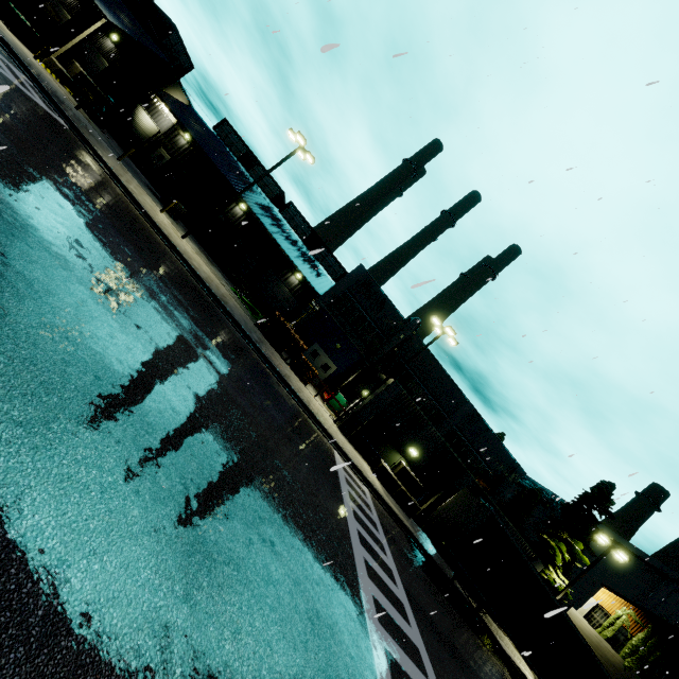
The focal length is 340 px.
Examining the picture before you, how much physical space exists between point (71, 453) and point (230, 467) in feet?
10.6

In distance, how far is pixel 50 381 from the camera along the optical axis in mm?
4129

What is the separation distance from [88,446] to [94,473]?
376mm

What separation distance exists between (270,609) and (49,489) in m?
3.26

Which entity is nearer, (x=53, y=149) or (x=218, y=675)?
(x=218, y=675)

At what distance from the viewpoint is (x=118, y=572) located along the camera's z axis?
320 centimetres

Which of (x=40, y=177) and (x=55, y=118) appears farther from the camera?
(x=55, y=118)

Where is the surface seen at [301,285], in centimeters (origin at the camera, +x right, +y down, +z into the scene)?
(-415, -591, 3744)

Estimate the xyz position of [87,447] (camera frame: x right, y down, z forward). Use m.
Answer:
(-2.91, 1.24, 3.92)

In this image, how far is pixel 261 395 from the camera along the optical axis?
12.4 meters

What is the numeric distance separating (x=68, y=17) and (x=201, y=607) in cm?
4624

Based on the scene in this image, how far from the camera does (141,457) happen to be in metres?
4.58

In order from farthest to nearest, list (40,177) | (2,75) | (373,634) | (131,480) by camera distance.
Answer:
(2,75) → (40,177) → (373,634) → (131,480)

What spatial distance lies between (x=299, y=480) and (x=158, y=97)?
118 feet

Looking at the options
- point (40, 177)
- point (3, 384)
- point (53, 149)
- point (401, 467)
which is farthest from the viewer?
point (401, 467)

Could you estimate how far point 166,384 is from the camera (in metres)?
6.64

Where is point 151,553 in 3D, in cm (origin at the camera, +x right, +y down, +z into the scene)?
(-203, 230, 366)

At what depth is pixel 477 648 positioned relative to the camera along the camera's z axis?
1399 cm

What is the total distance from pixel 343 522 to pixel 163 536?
737 centimetres

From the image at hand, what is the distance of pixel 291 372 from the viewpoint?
21.7 meters

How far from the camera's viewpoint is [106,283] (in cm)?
754

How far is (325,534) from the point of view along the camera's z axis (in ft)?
27.3

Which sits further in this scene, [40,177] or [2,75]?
[2,75]
